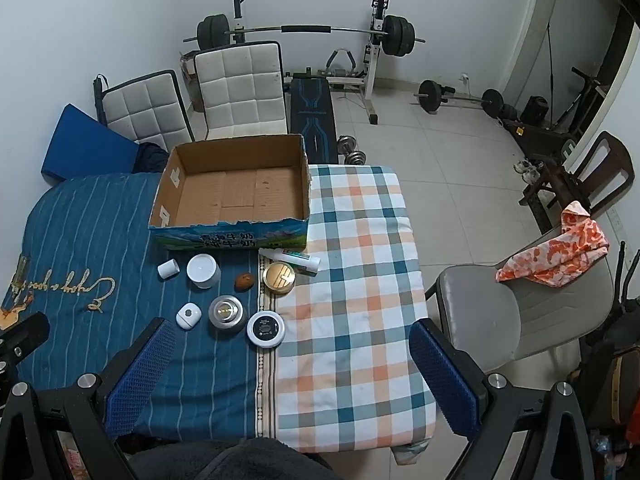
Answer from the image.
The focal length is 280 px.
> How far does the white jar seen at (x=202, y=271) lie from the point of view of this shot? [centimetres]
The white jar seen at (x=202, y=271) sits about 56 centimetres away.
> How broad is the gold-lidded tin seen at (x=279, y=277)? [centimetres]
Probably around 6 centimetres.
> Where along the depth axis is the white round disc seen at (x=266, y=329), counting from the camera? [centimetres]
About 51 centimetres from the camera.
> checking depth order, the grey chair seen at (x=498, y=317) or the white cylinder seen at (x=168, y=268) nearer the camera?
The white cylinder.
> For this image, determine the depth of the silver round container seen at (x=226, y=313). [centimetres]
Looks like 50 centimetres.
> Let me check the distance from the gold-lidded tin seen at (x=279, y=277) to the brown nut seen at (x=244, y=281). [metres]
They're about 0.07 metres apart.
